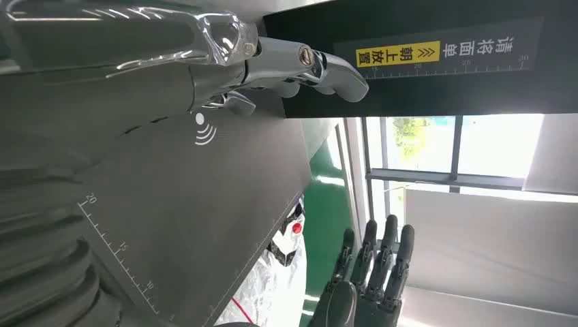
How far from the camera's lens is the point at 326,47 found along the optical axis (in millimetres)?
374

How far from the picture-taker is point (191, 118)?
1.022 feet

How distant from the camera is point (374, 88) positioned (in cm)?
36.8
